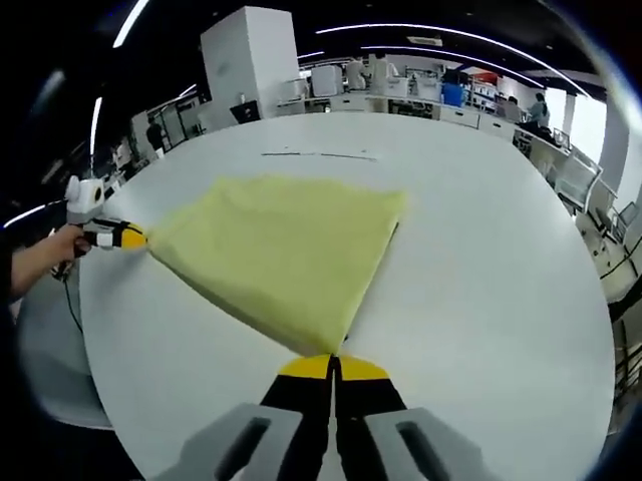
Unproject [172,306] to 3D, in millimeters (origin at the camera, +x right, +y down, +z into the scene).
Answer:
(-171, 53, 178)

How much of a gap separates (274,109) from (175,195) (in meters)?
2.65

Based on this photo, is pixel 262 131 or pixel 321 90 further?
pixel 321 90

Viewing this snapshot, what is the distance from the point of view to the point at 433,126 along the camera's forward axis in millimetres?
584

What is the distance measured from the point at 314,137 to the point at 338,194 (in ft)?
1.16

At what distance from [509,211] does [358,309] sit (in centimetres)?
27.8

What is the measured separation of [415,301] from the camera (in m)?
0.16

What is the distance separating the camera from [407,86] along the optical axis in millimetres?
1480

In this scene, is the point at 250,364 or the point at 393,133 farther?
the point at 393,133

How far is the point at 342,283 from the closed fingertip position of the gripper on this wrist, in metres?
0.06

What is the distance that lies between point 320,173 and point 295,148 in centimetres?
18.6

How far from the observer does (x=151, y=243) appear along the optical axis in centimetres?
26.5

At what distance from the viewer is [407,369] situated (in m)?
0.12

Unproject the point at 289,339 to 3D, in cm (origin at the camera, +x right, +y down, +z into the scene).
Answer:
(-3.1, 6.1, 14.8)

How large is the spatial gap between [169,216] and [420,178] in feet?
1.52

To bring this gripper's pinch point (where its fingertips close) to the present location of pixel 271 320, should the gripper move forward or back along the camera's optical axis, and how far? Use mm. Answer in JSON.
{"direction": "forward", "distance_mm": 32}

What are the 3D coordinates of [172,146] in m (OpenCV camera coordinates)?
(-4.753, -3.322, 4.355)

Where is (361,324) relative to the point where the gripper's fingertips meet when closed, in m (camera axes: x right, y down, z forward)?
(0.012, -0.005, 0.025)

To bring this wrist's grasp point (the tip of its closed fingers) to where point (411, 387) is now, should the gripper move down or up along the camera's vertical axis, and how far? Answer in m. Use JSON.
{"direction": "down", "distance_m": 0.031}

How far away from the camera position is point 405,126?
569 mm

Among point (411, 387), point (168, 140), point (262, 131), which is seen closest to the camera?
point (411, 387)

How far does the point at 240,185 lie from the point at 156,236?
18.0cm

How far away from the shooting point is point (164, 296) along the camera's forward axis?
0.19 metres

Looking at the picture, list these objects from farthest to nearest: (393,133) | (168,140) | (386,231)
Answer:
(168,140)
(393,133)
(386,231)

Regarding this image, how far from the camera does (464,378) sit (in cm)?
10.9

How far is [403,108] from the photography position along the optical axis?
127.69 inches
